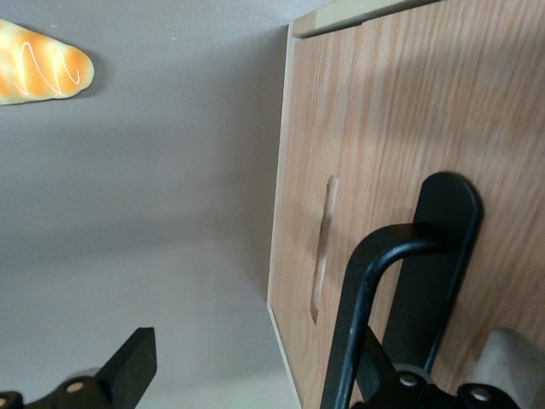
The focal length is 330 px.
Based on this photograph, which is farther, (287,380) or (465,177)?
(287,380)

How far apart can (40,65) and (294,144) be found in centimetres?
21.9

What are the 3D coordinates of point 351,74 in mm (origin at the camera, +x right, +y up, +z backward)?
(47, 78, -199)

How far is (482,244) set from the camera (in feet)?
0.355

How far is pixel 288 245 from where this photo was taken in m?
0.344

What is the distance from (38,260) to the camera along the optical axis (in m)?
0.355

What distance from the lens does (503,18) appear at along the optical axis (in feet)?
0.328

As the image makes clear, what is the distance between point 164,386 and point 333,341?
16.16 inches

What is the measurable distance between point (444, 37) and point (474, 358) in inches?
4.58

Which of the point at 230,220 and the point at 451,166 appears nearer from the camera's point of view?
the point at 451,166

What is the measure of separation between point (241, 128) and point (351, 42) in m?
0.172

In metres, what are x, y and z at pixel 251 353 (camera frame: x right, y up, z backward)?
(-0.029, -0.214, -0.471)

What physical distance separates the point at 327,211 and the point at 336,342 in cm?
11.3

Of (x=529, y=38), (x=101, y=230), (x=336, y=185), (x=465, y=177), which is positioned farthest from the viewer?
(x=101, y=230)

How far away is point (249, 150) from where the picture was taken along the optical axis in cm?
36.1

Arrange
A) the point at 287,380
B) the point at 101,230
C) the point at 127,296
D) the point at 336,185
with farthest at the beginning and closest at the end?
the point at 287,380
the point at 127,296
the point at 101,230
the point at 336,185

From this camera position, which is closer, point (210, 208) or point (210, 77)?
point (210, 77)

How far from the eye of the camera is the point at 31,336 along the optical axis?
0.386 meters

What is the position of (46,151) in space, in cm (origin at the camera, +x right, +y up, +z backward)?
(-21.6, 5.0, -31.8)

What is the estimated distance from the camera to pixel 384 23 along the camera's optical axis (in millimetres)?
163

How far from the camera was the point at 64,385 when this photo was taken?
10.1cm

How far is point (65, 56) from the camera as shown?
27.3 cm
